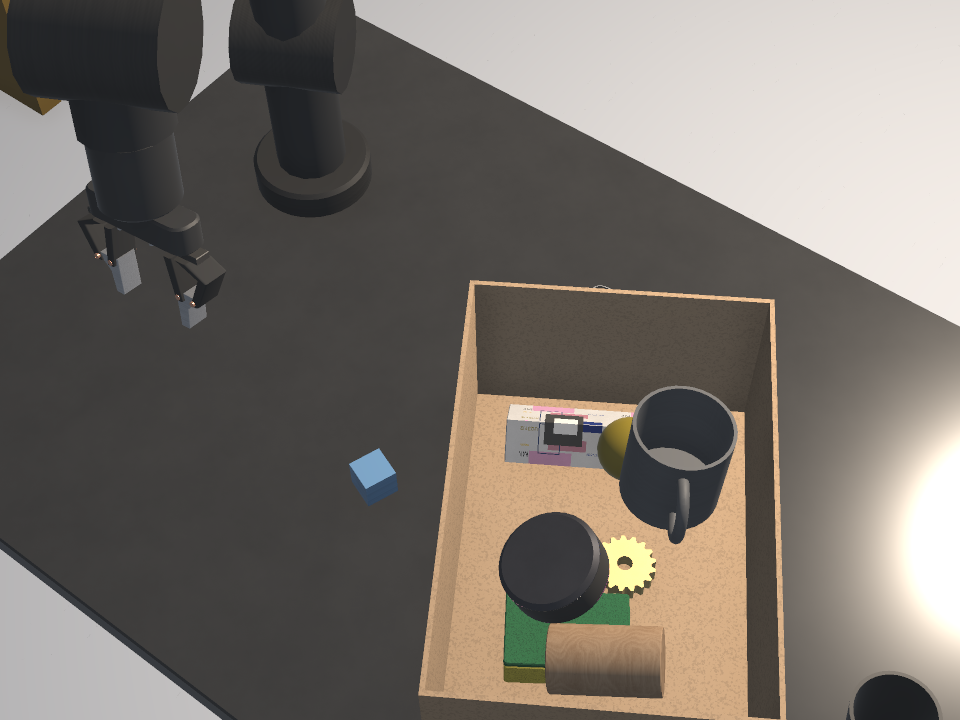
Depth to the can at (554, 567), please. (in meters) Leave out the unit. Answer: 1.17
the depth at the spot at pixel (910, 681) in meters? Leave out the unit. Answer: 1.13
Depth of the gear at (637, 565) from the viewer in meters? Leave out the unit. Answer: 1.28
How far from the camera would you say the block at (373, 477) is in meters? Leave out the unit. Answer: 1.32
